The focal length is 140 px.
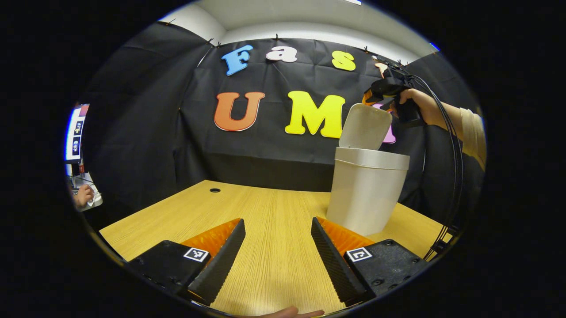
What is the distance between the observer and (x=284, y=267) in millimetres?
201

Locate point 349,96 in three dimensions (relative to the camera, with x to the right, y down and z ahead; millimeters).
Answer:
(419, -460, 717)

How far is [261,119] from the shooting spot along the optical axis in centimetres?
71.0

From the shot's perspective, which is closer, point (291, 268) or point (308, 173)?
point (291, 268)

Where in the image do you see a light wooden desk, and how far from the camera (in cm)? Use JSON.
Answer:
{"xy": [265, 212], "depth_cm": 44.8}

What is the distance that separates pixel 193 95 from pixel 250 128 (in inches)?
18.72

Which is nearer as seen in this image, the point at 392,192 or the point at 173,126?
the point at 392,192

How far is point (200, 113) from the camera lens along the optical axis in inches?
26.81

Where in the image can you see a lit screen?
(76,132)

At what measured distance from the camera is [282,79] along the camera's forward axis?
0.703 metres

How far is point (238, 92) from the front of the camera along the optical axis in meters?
0.697

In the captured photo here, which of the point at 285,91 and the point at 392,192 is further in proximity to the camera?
the point at 285,91

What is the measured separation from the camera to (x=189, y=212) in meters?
0.351

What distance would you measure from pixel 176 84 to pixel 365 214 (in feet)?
3.714

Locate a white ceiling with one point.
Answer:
(283, 17)

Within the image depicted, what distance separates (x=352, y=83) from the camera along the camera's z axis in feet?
2.350

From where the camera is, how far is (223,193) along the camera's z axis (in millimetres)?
573

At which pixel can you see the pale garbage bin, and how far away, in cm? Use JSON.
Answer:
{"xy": [369, 194], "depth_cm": 27.0}

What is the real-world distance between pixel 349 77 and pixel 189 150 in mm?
1155

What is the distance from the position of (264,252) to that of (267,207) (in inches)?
9.81

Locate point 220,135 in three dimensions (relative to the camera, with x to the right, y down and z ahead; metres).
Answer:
(-0.330, -0.165, 0.701)
